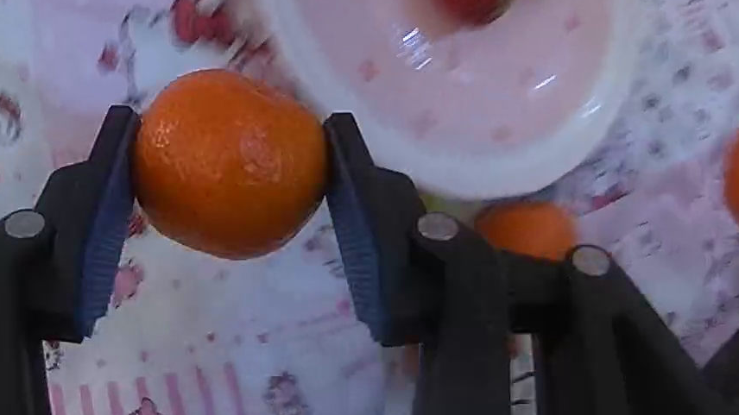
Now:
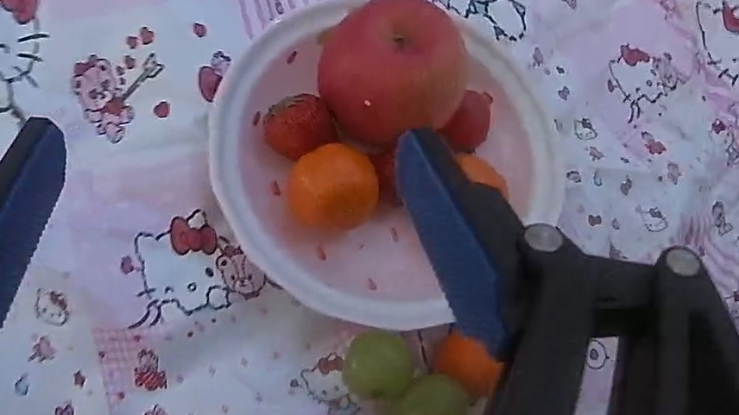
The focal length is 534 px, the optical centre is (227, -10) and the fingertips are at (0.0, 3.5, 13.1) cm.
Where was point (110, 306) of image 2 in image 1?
[81, 117]
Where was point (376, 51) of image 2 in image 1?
out of view
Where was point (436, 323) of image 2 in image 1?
[507, 193]
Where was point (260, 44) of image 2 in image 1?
out of view
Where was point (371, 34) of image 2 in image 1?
out of view
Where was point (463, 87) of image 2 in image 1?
out of view
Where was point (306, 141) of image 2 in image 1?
out of view
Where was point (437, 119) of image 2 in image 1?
out of view
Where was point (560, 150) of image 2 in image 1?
[636, 8]
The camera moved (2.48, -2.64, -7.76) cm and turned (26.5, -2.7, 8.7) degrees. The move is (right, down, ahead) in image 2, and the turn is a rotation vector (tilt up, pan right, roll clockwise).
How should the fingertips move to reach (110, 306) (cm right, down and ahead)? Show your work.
Match in image 1: (81, 117)
Lens distortion: too large to triangulate
Estimated depth ≈ 20.6 cm
Right of the camera ≈ -5.3 cm
Down from the camera ≈ 14.3 cm
Offset = (right, down, depth) - fingertips = (-5.3, 14.3, 20.6) - (0.0, 3.5, 13.1) = (-5.3, 10.8, 7.5) cm
Between the fingers? no
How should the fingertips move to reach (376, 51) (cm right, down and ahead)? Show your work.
Match in image 1: out of view, so can't triangulate
Estimated depth ≈ 25.0 cm
Right of the camera ≈ 7.2 cm
Down from the camera ≈ 2.9 cm
Offset = (right, down, depth) - fingertips = (7.2, 2.9, 25.0) - (0.0, 3.5, 13.1) = (7.2, -0.6, 11.9) cm
Between the fingers? no
